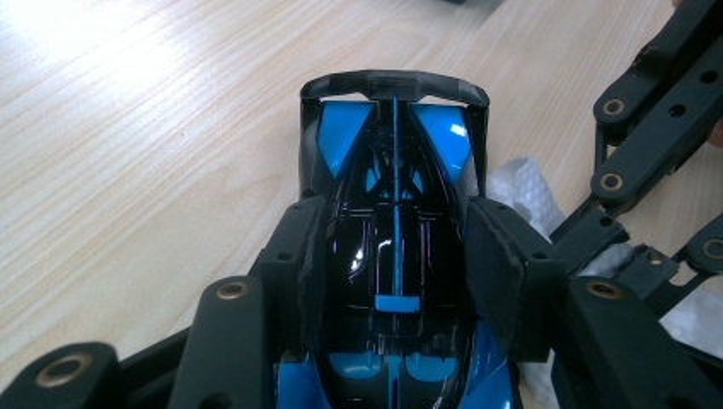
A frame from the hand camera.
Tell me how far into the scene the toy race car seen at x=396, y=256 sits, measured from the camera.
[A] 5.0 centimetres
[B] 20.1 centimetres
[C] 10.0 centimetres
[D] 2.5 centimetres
C
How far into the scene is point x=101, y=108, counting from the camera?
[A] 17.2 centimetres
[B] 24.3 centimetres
A
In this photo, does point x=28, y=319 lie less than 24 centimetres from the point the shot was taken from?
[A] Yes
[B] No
A
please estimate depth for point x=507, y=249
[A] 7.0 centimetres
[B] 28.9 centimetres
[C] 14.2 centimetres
A
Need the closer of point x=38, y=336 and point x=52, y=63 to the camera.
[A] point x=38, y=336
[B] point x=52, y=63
A
